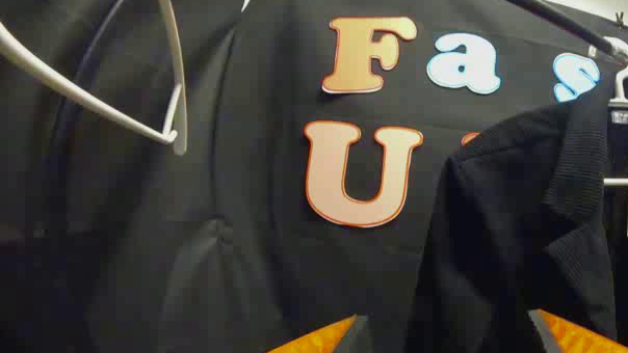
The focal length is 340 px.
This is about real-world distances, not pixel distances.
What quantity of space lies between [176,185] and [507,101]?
947mm

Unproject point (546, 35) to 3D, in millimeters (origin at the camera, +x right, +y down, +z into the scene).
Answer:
(711, -543, 796)

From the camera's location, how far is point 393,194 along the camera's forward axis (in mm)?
866

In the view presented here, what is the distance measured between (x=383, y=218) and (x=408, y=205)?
0.079 m

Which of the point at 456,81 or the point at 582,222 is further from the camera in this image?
the point at 456,81

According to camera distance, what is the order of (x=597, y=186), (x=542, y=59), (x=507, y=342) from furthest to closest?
1. (x=542, y=59)
2. (x=507, y=342)
3. (x=597, y=186)

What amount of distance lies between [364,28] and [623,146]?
34.24 inches

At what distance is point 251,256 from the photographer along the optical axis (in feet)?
3.158

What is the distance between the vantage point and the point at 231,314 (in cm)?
88.7

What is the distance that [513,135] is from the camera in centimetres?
27.8

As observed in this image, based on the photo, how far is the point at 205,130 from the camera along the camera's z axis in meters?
0.902

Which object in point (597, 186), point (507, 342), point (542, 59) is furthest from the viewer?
point (542, 59)

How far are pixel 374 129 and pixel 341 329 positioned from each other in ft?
2.632

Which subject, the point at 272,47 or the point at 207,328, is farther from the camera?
the point at 272,47

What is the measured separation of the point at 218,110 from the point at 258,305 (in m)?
0.646

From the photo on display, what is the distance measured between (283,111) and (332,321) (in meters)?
0.713

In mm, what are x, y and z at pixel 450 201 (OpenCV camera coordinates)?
(130, 29, 298)

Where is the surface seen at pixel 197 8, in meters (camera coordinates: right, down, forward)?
(-0.380, -0.495, 0.782)

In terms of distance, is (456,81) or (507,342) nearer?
(507,342)

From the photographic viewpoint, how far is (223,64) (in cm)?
94.8

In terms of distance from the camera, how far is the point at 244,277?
0.942 meters

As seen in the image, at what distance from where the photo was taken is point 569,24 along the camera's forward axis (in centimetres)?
21.6

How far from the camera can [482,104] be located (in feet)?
2.708
